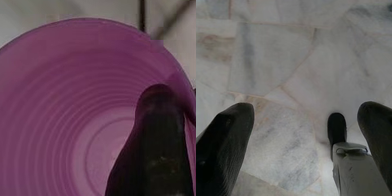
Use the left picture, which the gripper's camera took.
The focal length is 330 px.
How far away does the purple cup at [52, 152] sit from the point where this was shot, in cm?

14.3 centimetres

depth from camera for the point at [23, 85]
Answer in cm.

12.2 centimetres

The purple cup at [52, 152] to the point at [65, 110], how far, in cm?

1.8 centimetres

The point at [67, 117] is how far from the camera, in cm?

14.5 centimetres

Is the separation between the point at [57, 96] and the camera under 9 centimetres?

no

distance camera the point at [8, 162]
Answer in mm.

130 millimetres

